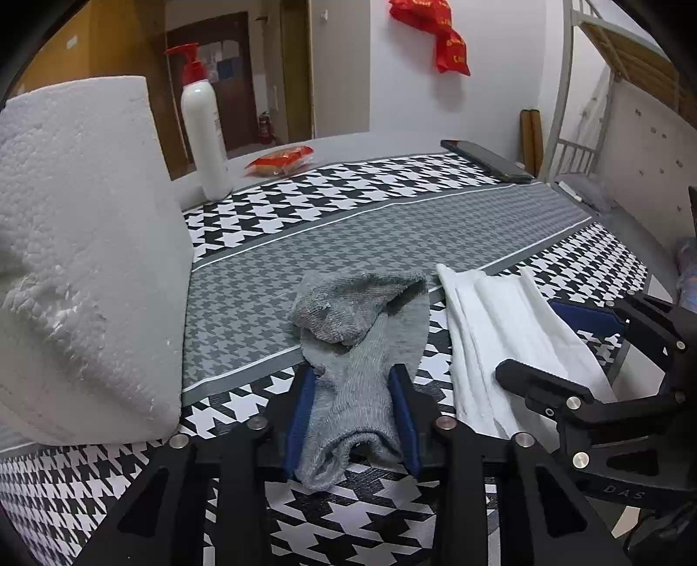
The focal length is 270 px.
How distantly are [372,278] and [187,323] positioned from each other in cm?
12.3

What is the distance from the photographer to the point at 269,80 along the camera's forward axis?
88.58 inches

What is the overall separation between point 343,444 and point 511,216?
0.272 m

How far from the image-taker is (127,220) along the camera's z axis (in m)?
0.092

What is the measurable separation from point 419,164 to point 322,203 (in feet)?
0.558

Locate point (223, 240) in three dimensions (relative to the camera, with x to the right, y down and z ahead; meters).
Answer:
(-0.111, -0.054, 0.212)

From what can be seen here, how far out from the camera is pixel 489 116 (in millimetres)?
1303

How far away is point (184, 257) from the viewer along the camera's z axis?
6.74 inches

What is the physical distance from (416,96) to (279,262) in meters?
1.421

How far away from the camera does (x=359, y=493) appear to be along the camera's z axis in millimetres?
93

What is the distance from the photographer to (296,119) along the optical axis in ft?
7.078

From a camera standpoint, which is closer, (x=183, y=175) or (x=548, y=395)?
(x=548, y=395)

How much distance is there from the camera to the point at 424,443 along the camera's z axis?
2.77 inches

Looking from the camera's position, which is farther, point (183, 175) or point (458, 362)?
point (183, 175)

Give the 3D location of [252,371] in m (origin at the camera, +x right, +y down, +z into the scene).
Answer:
(-0.052, 0.036, 0.133)

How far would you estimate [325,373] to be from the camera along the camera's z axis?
0.125 metres

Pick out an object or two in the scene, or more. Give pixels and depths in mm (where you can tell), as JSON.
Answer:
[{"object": "grey sock", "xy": [362, 348], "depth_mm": 130}, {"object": "big white foam block", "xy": [83, 261]}, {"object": "table", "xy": [392, 213], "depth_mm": 227}]

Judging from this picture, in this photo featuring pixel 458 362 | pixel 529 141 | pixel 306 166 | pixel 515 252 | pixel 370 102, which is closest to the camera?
pixel 458 362
